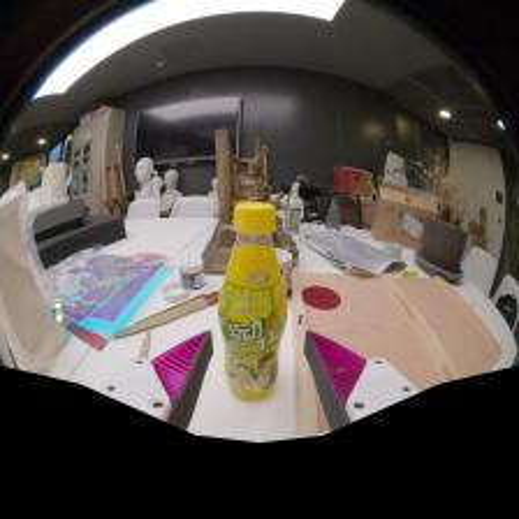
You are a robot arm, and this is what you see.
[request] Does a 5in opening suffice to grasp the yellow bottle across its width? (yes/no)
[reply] yes
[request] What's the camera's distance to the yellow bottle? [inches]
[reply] 5.9in, roughly.
